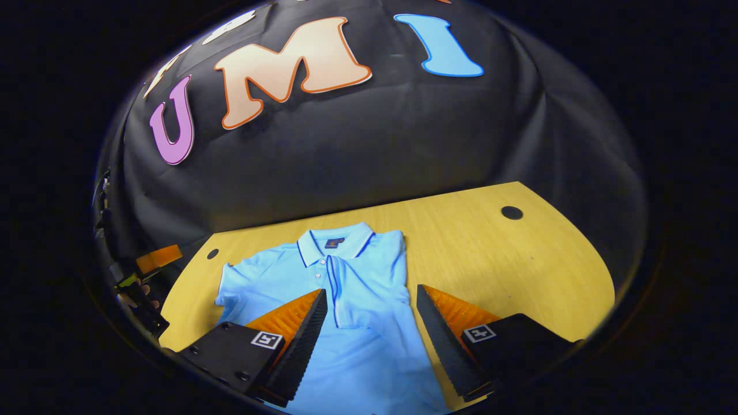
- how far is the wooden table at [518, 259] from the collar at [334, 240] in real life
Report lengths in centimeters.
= 37
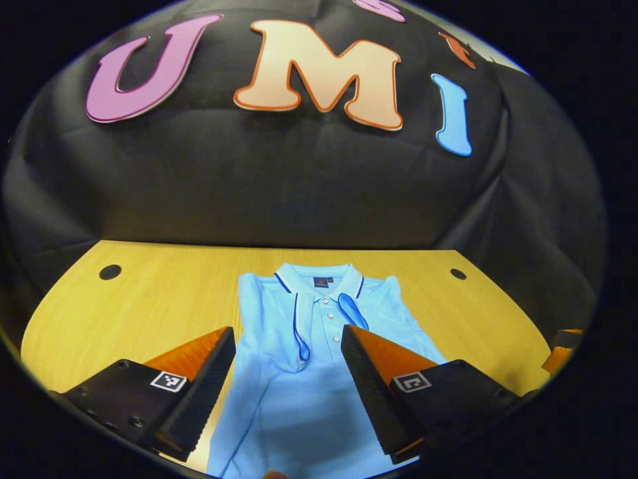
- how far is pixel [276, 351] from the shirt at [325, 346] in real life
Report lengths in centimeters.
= 6
